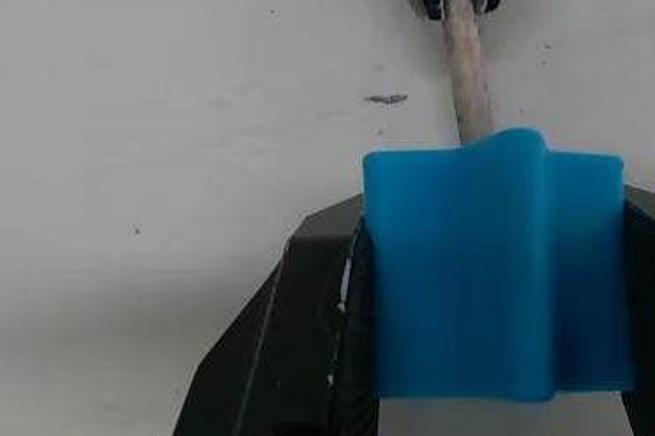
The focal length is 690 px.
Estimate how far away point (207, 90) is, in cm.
10.7
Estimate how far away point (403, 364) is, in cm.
7.9
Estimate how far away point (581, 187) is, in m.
0.081
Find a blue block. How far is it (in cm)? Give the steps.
Location: (496, 235)
Endpoints: (491, 139), (503, 398)
Span in the image = √((503 − 491)² + (398 − 139)²) = 259 px
True span ≈ 2.8 cm
Depth = focal length × true span / span in the image = 690 × 2.8 / 259 = 7.5 cm
